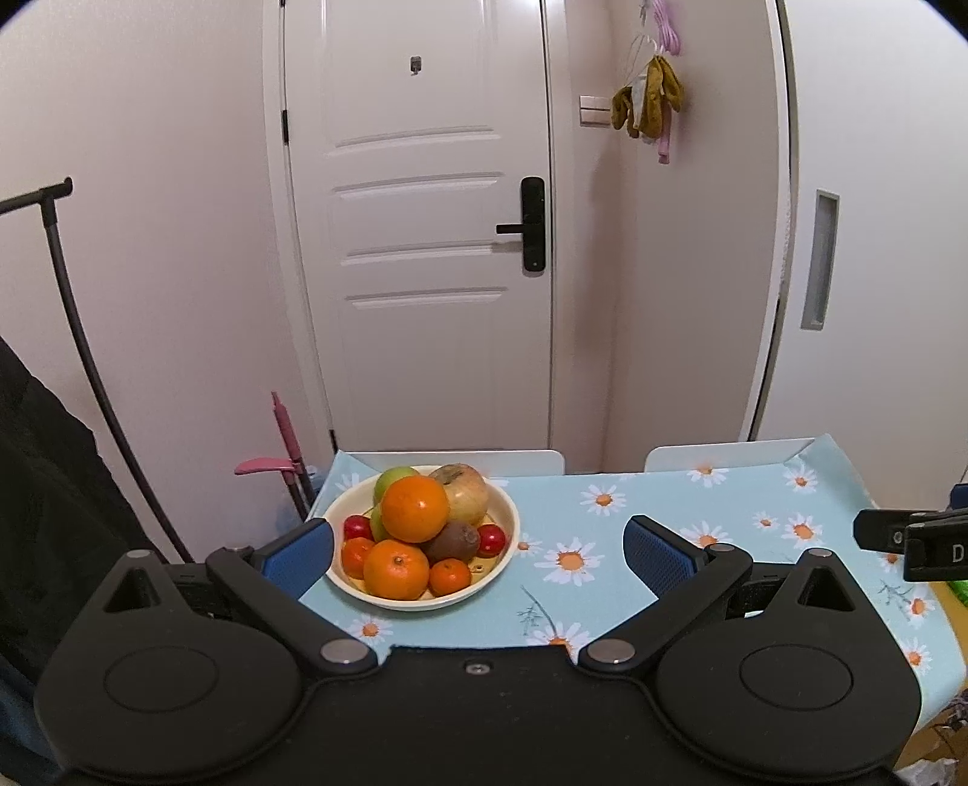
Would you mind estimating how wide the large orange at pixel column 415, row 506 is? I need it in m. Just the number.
0.058
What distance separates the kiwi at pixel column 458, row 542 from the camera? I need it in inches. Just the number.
15.3
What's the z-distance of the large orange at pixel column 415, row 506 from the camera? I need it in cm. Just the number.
37.2
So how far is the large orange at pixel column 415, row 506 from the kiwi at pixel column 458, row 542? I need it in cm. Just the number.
5.3
